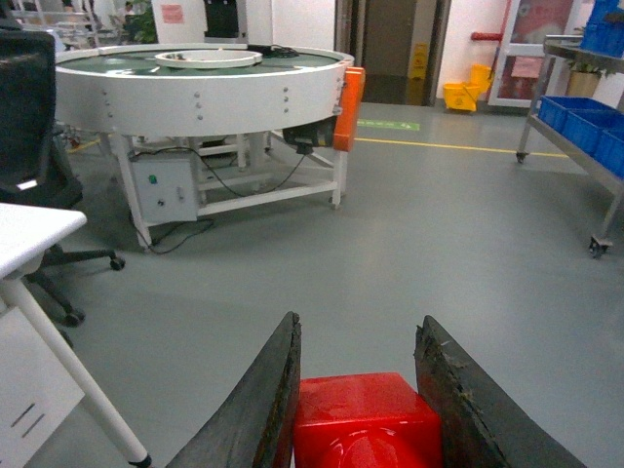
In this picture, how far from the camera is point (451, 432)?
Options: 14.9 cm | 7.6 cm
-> 7.6 cm
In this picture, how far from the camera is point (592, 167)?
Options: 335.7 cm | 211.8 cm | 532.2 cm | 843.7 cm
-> 211.8 cm
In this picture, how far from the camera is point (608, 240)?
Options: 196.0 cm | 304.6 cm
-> 196.0 cm
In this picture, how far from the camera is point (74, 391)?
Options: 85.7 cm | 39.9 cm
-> 85.7 cm
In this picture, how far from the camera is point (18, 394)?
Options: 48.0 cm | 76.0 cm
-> 76.0 cm
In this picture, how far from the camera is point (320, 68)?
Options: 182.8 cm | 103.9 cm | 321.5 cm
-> 182.8 cm
